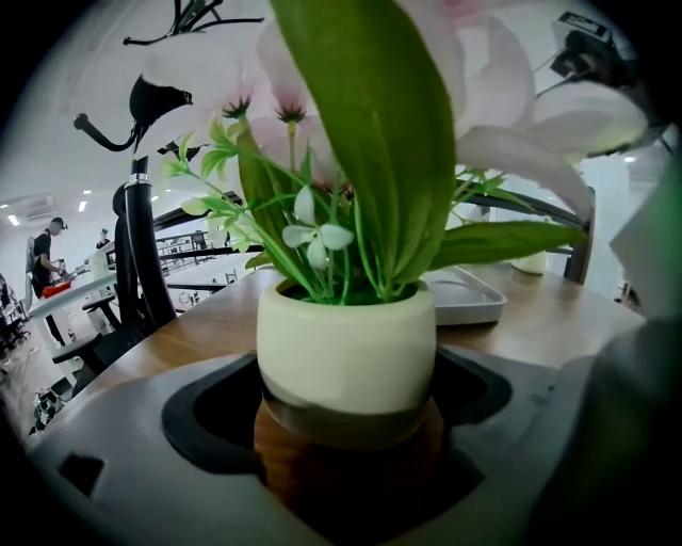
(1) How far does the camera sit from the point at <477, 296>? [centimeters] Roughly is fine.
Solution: 21
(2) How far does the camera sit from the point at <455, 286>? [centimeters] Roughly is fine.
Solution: 25
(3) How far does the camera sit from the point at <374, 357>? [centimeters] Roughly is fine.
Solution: 7
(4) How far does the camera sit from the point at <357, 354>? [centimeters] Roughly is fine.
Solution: 7
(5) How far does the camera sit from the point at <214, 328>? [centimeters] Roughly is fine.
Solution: 16
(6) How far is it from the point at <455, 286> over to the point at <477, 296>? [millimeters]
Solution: 48
